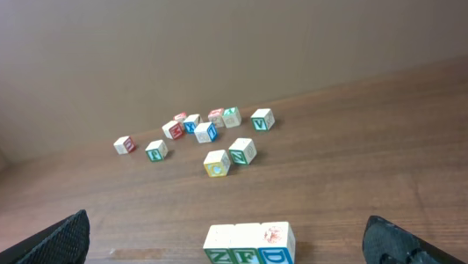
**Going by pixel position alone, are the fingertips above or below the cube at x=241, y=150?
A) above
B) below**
B

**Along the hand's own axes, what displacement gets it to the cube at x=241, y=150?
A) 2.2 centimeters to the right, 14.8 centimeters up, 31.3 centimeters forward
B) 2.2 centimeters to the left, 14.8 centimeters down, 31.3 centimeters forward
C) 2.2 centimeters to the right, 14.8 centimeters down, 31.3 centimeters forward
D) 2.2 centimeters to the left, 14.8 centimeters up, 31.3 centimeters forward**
C

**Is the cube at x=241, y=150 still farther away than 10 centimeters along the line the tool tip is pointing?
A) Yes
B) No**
A

